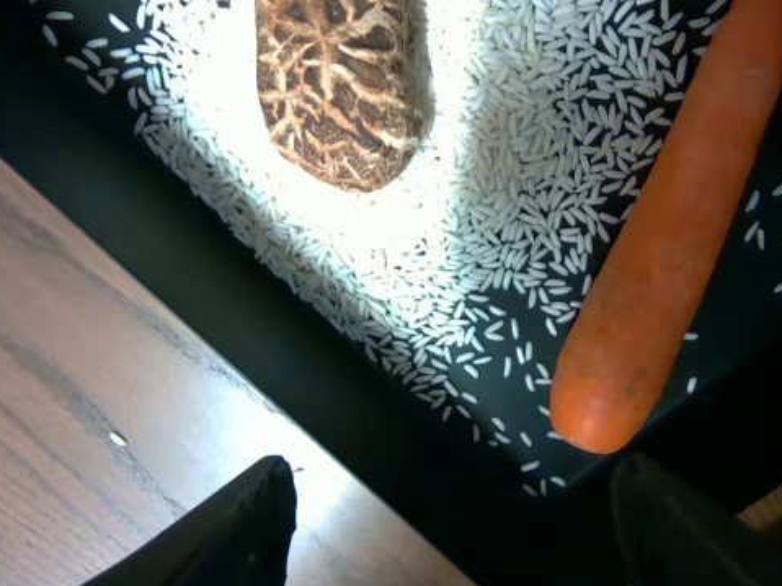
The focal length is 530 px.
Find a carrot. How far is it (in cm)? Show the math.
Position in the image: (648, 288)
Opposite edges: (638, 200), (722, 239)
Apparent size = √((722 − 638)² + (239 − 200)²) = 93 px
Actual size ≈ 2.5 cm
Depth = focal length × actual size / apparent size = 530 × 2.5 / 93 = 14.2 cm
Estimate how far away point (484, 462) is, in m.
0.186
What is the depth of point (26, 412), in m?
0.190
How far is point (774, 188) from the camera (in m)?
0.158
